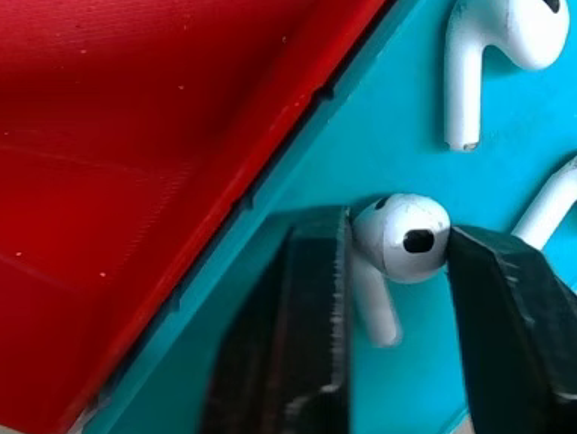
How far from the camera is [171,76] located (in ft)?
0.307

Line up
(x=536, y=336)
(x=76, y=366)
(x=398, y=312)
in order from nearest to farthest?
(x=536, y=336), (x=76, y=366), (x=398, y=312)

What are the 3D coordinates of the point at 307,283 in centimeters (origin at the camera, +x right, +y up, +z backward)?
(0.3, -0.8, -7.5)

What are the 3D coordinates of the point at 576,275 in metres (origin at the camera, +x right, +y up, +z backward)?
(0.057, -0.012, -0.113)

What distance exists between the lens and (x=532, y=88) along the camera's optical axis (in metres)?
0.098

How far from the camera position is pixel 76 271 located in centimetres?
10.3

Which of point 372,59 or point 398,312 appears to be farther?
point 398,312

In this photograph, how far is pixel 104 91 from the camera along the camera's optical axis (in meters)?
0.094

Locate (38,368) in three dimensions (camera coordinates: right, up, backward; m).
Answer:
(-0.035, -0.021, -0.088)

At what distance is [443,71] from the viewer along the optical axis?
95mm

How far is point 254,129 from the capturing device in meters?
0.076

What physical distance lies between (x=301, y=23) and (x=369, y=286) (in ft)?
0.152

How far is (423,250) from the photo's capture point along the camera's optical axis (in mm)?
93

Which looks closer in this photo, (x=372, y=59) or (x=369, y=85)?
(x=372, y=59)

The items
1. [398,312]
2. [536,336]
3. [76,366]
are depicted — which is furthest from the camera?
[398,312]

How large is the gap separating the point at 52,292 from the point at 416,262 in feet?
0.194

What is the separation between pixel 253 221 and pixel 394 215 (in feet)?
0.093

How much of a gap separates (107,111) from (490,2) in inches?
2.37

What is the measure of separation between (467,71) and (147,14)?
5.0cm

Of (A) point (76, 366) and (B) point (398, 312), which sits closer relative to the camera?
(A) point (76, 366)

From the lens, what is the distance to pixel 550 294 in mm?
72

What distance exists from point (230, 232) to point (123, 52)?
0.119 ft

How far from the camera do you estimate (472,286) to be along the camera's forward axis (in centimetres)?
8.4
